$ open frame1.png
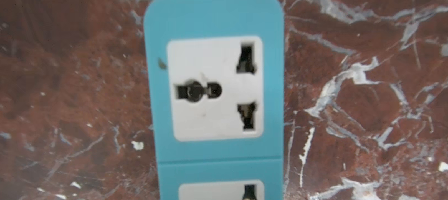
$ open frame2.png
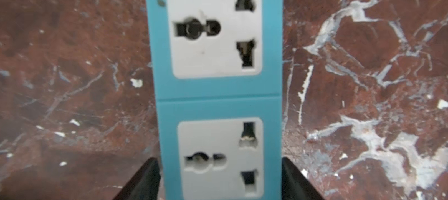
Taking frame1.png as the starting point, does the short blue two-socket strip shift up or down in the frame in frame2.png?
up
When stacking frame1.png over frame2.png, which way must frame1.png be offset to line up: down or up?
up
